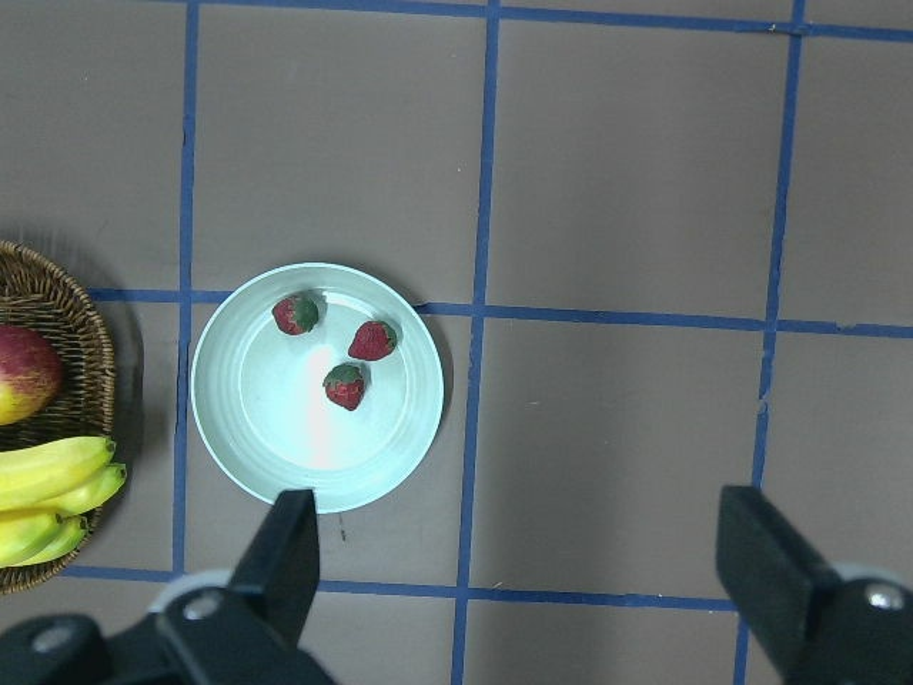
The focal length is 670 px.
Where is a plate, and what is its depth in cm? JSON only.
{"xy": [257, 428], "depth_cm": 54.5}
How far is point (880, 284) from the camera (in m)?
0.544
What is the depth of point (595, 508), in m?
0.557
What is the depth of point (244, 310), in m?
0.530
